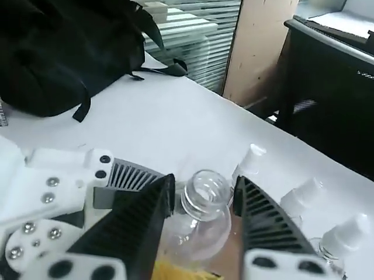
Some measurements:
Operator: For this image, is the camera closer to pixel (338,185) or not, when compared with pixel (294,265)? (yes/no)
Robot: No.
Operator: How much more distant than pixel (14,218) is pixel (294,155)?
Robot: Around 15.4 in.
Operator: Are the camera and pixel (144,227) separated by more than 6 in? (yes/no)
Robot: No.
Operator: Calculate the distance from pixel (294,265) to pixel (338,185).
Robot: Around 17.4 in.
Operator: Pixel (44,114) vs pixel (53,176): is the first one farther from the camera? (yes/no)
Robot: Yes.
